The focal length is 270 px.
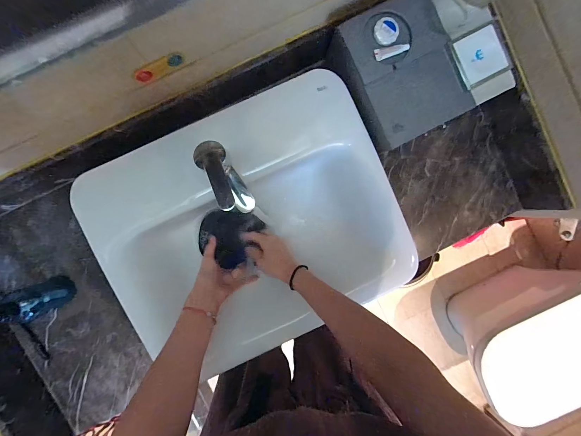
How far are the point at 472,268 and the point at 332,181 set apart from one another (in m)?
1.113

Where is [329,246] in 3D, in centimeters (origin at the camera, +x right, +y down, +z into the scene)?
(8.5, 6.3, 60.2)

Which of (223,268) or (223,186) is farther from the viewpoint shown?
(223,268)

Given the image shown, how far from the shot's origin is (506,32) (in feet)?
1.641

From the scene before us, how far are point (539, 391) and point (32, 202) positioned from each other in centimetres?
178.2

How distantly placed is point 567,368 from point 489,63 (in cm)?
121.3

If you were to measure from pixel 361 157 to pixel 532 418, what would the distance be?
141.0 centimetres

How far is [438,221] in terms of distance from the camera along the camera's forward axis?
63.1 centimetres

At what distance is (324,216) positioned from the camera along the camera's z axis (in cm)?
59.9

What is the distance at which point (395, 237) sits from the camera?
1.760 ft

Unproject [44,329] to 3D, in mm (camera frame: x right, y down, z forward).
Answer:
(-529, 239, 589)

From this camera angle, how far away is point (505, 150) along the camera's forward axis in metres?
0.605

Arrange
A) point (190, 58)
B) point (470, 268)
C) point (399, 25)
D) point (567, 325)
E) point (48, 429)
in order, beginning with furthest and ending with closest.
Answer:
point (470, 268), point (567, 325), point (48, 429), point (399, 25), point (190, 58)

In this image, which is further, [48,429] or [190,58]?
[48,429]

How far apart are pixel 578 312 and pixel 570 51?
0.995 metres

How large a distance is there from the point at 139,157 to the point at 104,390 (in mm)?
529

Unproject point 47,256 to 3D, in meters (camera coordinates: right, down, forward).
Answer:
(-0.524, 0.084, 0.591)

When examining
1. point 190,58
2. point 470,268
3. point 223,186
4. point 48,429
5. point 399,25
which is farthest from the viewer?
point 470,268

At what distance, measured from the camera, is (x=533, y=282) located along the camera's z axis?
118.8 centimetres

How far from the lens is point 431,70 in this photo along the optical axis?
1.554 feet

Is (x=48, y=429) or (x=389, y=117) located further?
(x=48, y=429)

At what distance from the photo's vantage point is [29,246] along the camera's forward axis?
58.5 centimetres

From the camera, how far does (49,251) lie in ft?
1.939
